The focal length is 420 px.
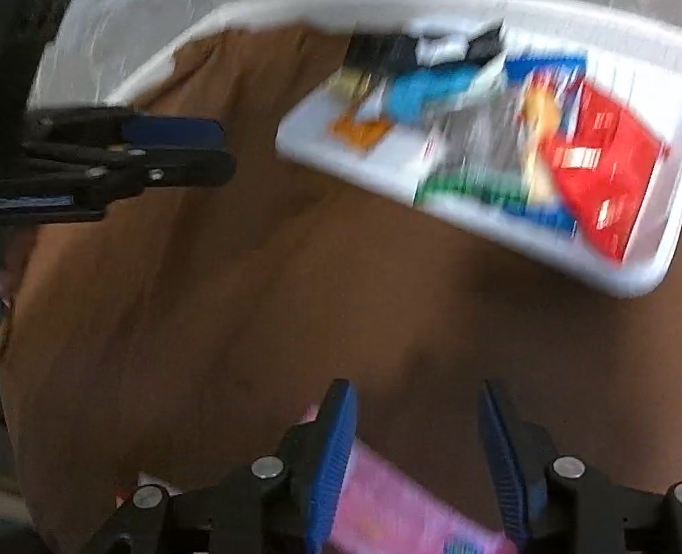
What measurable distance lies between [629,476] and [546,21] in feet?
1.057

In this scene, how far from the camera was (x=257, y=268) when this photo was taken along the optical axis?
0.889ft

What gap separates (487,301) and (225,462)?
6.57 inches

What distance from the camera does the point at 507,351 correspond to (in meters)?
0.182

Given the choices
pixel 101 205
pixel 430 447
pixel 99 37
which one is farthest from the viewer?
pixel 99 37

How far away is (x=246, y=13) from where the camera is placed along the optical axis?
1.642 ft

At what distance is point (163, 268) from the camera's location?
31.1 cm

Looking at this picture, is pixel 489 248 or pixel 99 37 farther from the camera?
pixel 99 37

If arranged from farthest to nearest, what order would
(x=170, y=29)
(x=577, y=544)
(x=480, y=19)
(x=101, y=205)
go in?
(x=170, y=29) > (x=480, y=19) > (x=101, y=205) > (x=577, y=544)

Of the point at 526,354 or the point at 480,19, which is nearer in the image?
the point at 526,354

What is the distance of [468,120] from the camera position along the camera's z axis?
0.209 meters

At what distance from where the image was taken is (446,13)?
0.314 m

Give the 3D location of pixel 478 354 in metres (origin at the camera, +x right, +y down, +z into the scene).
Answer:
(0.065, 0.037, 0.187)

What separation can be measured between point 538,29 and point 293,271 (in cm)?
27.1

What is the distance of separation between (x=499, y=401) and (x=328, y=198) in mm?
210

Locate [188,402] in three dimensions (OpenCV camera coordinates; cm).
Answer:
(-9.7, 7.6, 23.7)

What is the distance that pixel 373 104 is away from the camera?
27.4 cm

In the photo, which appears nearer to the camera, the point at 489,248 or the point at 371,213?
the point at 489,248

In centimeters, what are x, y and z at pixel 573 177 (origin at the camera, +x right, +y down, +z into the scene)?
(10.9, -4.9, 17.0)

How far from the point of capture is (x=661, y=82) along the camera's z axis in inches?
8.11

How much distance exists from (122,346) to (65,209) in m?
0.182

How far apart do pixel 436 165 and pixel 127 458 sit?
0.271 meters

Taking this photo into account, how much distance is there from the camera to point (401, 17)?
13.90 inches
